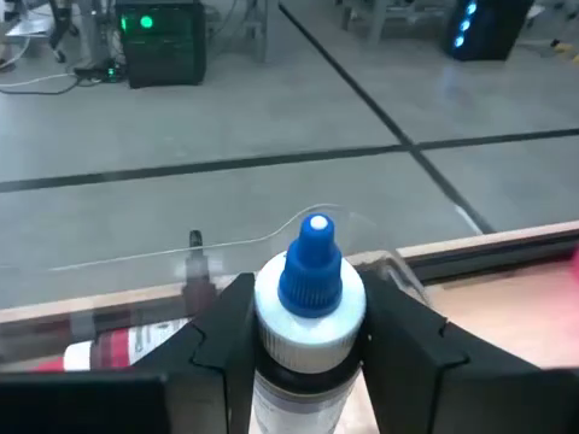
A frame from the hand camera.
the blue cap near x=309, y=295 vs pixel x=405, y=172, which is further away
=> When the blue cap near x=309, y=295 and pixel x=405, y=172 are compared by camera distance, the farther is pixel x=405, y=172.
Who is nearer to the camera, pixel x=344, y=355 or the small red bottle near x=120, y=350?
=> Between pixel x=344, y=355 and the small red bottle near x=120, y=350, the one that comes first in depth is pixel x=344, y=355.
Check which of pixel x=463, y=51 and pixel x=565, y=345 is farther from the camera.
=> Seen from the camera, of pixel x=463, y=51 and pixel x=565, y=345 the further one is pixel x=463, y=51.
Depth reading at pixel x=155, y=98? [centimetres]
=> Along the camera's viewing axis, pixel x=155, y=98 is 248.8 cm out.
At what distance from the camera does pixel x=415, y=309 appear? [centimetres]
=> Pixel x=415, y=309 sits 8.2 cm from the camera.
